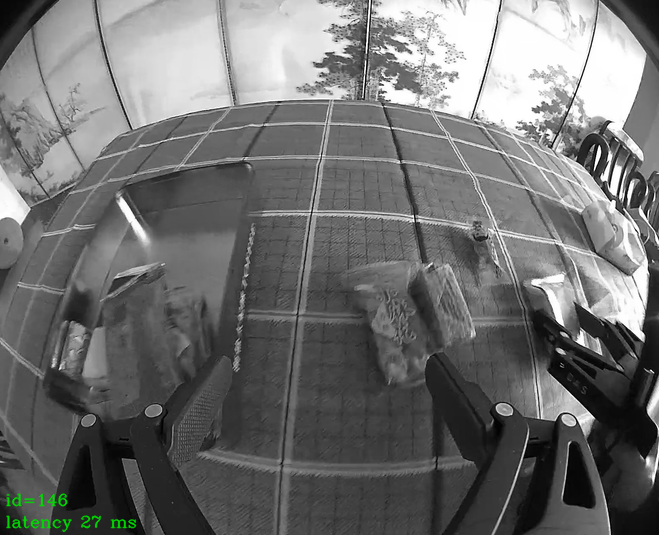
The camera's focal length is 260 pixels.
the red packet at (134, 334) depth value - 12.0 cm
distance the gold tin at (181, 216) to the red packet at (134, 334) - 16.8 cm
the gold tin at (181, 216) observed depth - 25.1 cm
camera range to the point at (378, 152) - 32.5 cm
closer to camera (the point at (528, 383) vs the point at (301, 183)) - the point at (528, 383)
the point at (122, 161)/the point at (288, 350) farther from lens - the point at (122, 161)
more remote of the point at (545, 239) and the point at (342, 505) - the point at (545, 239)
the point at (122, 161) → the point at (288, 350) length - 48.9 cm
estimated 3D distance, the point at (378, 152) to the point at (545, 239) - 25.2 cm
